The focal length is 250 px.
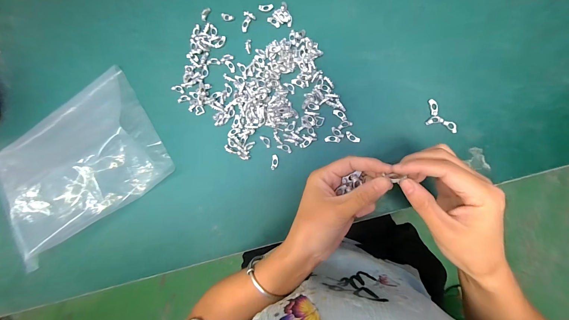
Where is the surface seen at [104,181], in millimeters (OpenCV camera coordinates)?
(-287, 34, 394)

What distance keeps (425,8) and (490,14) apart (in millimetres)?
80

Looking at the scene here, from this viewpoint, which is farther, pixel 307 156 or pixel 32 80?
pixel 32 80

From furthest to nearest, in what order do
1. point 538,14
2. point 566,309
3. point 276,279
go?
1. point 566,309
2. point 538,14
3. point 276,279

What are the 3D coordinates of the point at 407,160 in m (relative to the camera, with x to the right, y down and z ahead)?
(0.108, 0.001, 0.217)

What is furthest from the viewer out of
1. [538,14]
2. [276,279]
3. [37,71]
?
[37,71]

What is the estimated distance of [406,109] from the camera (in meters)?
0.327

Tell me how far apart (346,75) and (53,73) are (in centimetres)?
51.2

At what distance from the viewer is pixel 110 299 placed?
4.035ft

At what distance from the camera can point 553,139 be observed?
29.9 centimetres

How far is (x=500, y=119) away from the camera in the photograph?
0.312m

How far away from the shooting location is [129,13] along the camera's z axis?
385 mm

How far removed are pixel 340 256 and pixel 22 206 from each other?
51.3 cm

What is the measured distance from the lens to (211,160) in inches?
14.79

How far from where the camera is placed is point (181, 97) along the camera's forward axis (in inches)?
15.09

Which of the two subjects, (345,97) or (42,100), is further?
(42,100)

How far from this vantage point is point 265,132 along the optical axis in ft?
1.191

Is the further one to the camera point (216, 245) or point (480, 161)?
point (216, 245)

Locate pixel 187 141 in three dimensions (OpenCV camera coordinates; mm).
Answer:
(-150, -29, 381)

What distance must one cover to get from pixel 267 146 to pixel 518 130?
323 mm

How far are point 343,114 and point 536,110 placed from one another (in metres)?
0.234

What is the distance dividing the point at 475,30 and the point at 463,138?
13.9cm

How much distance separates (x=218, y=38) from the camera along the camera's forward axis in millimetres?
372
